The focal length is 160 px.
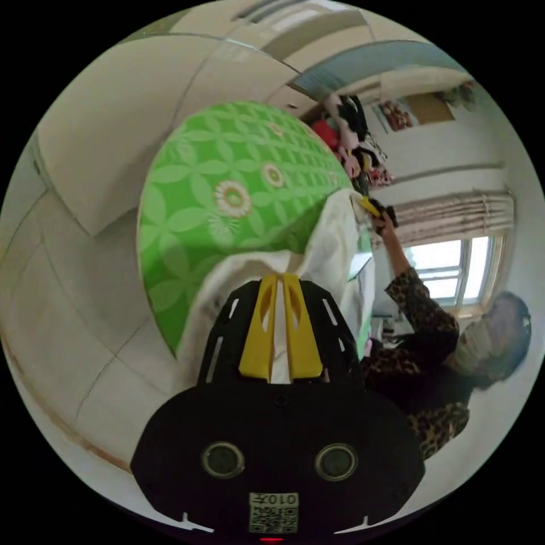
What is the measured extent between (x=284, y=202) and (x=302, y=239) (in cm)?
11.1

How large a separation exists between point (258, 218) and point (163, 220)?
0.612 ft

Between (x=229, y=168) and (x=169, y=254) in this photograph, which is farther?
(x=229, y=168)

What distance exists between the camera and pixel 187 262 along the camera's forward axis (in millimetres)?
217

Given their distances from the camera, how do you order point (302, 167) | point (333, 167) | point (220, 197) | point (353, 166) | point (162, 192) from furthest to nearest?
1. point (353, 166)
2. point (333, 167)
3. point (302, 167)
4. point (220, 197)
5. point (162, 192)

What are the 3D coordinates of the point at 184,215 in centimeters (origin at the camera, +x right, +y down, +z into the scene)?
(-13.9, -9.8, 21.5)

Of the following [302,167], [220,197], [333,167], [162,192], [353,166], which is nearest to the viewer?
[162,192]

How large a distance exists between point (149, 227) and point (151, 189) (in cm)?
6.2

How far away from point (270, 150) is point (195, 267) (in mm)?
386

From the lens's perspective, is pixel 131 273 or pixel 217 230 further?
pixel 131 273

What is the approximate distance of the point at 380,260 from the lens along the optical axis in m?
2.748

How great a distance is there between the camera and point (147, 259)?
0.575 feet

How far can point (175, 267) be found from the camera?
20.4 centimetres

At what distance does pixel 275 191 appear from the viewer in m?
0.364

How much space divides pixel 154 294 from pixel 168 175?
18.6cm

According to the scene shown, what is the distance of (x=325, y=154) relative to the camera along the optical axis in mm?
675

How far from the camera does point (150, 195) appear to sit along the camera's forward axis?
17.4 cm

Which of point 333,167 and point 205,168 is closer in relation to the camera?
point 205,168

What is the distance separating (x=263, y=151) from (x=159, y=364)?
127.2 centimetres

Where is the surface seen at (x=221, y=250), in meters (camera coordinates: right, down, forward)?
(-0.089, -0.047, 0.257)

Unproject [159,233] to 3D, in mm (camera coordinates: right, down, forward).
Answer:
(-164, -64, 189)

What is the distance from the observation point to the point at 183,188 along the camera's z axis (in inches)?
8.31

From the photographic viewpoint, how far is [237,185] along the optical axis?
11.21 inches
